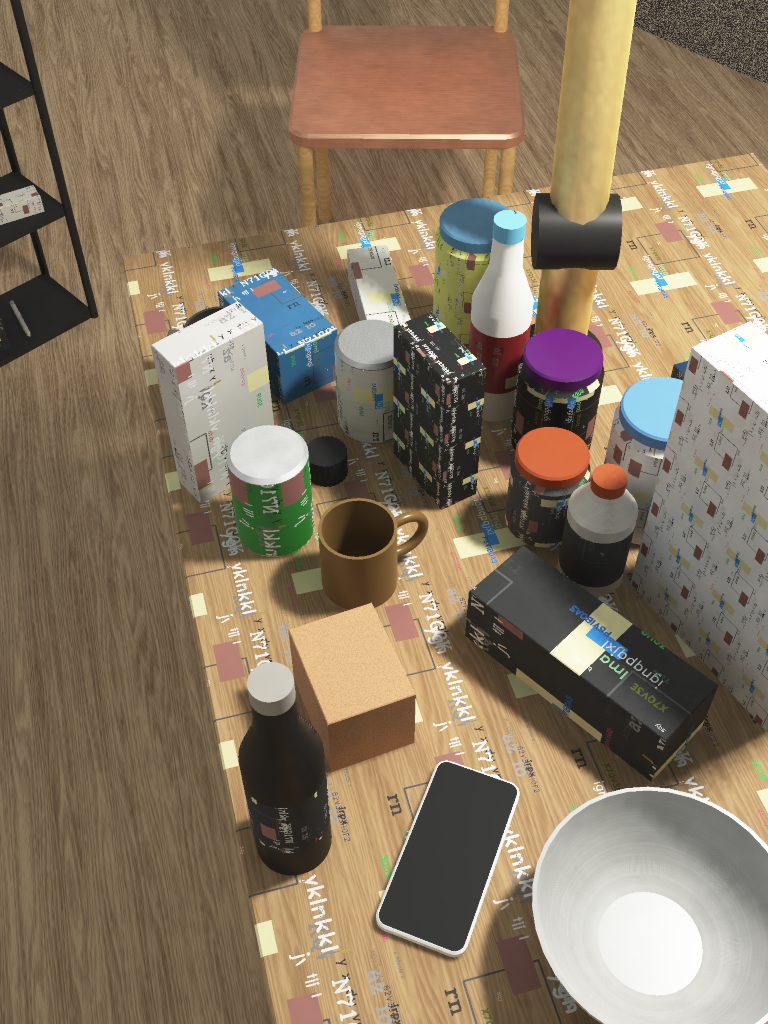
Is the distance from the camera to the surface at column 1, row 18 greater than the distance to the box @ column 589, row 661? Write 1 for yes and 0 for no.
1
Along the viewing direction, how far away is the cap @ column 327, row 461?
1.138 metres
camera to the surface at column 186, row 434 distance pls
1.069 metres
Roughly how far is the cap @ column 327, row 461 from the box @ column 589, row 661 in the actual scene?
0.343 metres
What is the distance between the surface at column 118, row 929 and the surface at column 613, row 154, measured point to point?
1.228 metres
